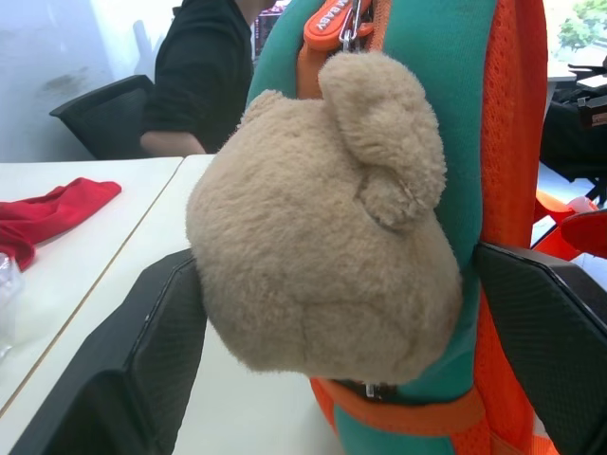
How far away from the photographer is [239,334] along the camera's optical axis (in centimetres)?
7.8

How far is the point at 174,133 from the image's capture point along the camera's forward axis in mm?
833

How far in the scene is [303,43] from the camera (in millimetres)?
123

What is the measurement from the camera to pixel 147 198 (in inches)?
19.34

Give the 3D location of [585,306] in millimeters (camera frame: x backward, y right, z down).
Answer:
(-64, 49, 13)

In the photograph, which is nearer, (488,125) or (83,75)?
(488,125)

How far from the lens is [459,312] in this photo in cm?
9.1

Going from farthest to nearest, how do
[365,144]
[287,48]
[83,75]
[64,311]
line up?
[83,75] → [64,311] → [287,48] → [365,144]

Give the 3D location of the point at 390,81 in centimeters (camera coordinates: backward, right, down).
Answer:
(-7.7, 1.8, -3.1)

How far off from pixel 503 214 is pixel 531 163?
1.7 centimetres

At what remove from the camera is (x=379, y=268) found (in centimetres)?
7.7

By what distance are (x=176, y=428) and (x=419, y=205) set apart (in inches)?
2.53

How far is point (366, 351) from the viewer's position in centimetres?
8.2

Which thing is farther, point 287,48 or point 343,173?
point 287,48

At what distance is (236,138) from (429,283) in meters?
0.056

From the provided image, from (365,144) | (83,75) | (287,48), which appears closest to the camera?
(365,144)

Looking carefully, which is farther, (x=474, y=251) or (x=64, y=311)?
(x=64, y=311)

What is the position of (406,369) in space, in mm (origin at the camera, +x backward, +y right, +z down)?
(-87, 24, 33)

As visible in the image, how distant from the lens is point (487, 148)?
9.5 cm

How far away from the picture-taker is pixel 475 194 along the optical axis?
0.094 meters

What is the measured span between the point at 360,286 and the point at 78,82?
3.431ft

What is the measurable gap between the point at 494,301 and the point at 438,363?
1.19 inches

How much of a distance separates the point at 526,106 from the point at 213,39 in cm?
89.6
